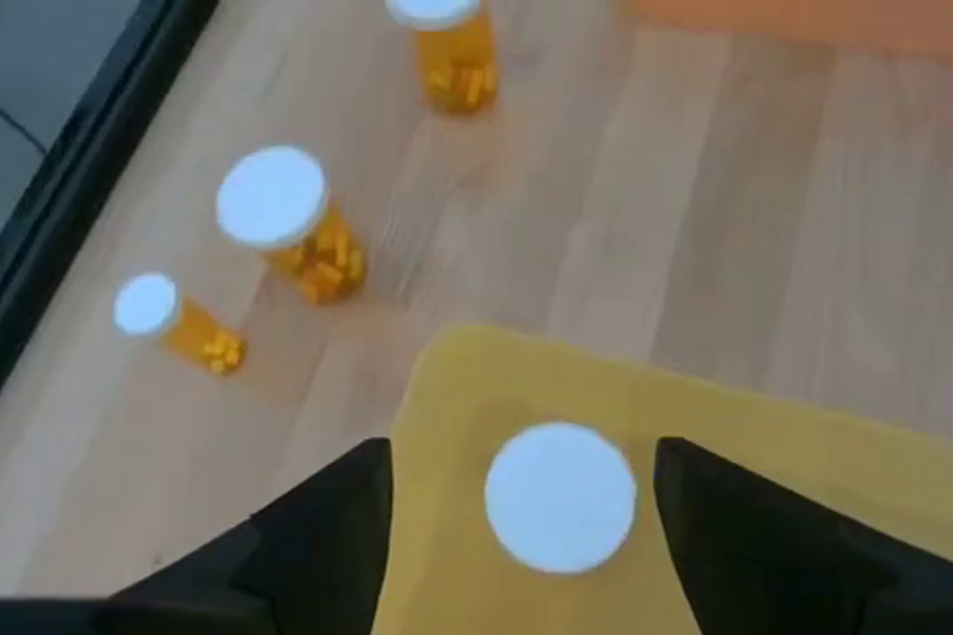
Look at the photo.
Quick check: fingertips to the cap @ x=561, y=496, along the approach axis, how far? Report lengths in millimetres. 67 millimetres
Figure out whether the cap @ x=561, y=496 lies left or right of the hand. Right
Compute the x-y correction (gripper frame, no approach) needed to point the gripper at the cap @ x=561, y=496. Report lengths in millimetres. Right: 17 millimetres, down: 47 millimetres
